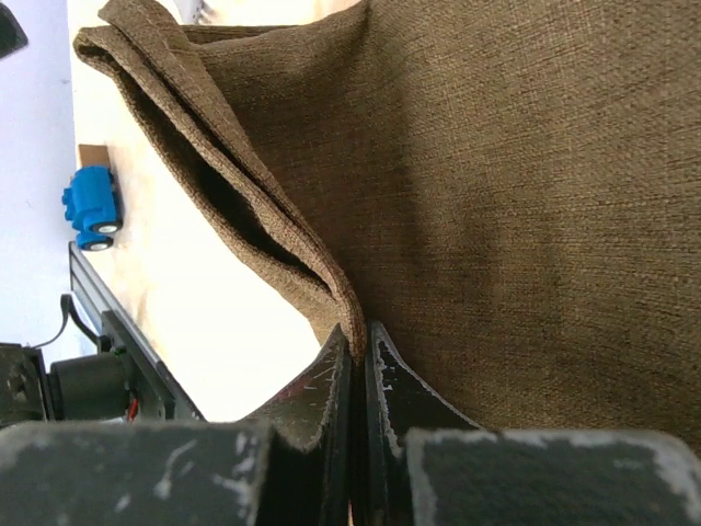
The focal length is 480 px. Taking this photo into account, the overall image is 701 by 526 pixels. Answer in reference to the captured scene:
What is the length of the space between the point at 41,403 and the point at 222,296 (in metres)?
0.227

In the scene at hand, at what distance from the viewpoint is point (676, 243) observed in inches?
3.48

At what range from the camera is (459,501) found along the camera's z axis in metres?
0.030

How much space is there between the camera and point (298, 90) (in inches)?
6.49

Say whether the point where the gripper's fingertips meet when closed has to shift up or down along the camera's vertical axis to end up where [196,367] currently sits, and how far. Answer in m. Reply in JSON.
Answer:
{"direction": "down", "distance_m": 0.054}

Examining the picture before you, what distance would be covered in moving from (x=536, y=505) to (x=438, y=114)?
0.408ft

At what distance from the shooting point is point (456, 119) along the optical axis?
0.133m

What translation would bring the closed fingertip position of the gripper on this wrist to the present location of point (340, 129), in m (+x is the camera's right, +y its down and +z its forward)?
(-0.007, -0.068, 0.018)

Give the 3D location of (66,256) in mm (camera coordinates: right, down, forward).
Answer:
(-398, -8, 680)

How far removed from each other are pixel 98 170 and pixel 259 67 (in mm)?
348

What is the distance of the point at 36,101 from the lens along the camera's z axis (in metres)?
0.597

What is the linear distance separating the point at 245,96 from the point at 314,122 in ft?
0.081

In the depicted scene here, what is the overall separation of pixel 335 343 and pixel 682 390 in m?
0.077

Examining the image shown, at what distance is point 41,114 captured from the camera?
604 mm

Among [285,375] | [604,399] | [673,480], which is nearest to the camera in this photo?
[673,480]

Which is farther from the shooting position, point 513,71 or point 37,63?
point 37,63

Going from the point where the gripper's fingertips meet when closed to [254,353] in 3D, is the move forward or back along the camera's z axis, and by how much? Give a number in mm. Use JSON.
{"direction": "forward", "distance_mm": 121}

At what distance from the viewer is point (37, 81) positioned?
0.591 meters

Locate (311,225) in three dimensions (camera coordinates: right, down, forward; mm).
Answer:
(-14, -14, 176)

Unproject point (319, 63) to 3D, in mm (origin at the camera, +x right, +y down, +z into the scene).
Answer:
(-10, -68, 161)

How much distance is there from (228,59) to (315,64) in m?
0.029

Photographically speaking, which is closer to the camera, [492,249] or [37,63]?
[492,249]

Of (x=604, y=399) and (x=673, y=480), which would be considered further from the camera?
(x=604, y=399)

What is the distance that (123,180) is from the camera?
0.445 meters

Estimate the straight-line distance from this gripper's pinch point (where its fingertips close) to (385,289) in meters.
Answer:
0.021

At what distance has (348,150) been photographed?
0.548ft

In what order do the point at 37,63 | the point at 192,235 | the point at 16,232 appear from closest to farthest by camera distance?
the point at 192,235 → the point at 37,63 → the point at 16,232
